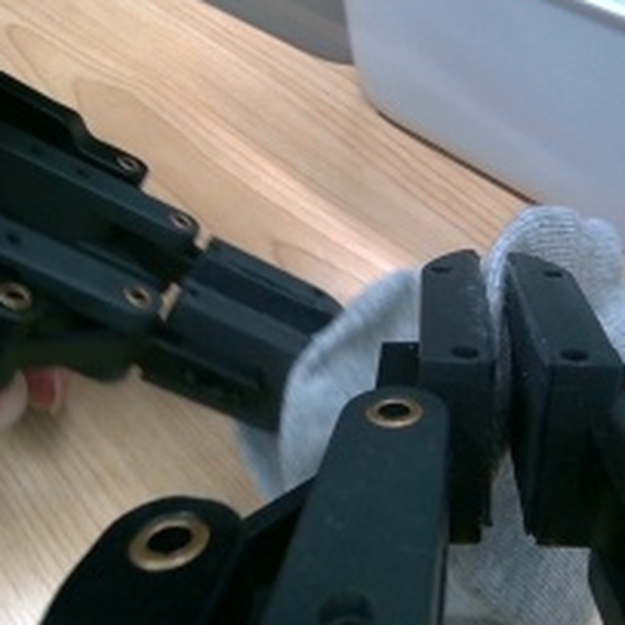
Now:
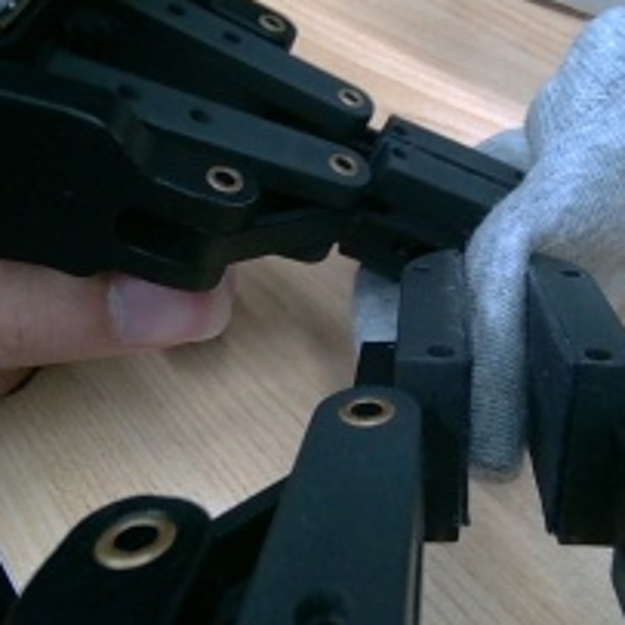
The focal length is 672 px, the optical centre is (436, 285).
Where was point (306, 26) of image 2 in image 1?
[203, 139]
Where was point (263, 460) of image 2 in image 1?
hidden
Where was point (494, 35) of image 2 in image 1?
[378, 170]
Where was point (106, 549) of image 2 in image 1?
on the gripper
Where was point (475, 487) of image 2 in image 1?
hidden
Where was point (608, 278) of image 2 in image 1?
hidden
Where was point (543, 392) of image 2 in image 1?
on the gripper
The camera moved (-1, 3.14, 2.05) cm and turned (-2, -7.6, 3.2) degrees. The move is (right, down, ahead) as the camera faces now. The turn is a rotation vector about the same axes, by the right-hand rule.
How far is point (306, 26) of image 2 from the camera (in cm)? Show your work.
Match in image 1: (203, 139)
Lens distortion: small
Corrected for the turn = (203, 139) rotated by (2, 7.6, -3.2) degrees = (290, 131)
Shift in y = 131 − 26 = 105 px
Pixels from centre = 131 − 285 = -154 px
Depth = (focal length × move down − pixels from centre × move ahead) ÷ shift = (672 × 3.14 − (-154) × 2.05) ÷ 105 = (2110.08 − (-315.7)) ÷ 105 = 2425.78 ÷ 105 = 23.1 cm
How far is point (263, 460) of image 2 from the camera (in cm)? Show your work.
Match in image 1: hidden, so can't triangulate
Depth by eye ≈ 13.8 cm
